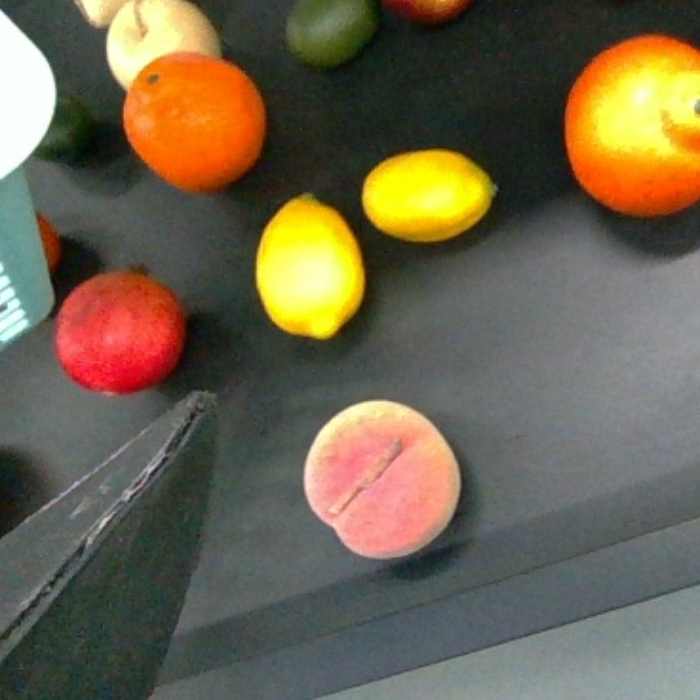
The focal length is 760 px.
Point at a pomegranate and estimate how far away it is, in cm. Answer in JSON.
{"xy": [118, 333], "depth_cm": 45.4}
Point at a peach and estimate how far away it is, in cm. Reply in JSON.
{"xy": [383, 476], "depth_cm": 37.1}
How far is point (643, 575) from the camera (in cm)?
35.2
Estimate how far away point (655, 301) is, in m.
0.400
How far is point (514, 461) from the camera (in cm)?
39.7
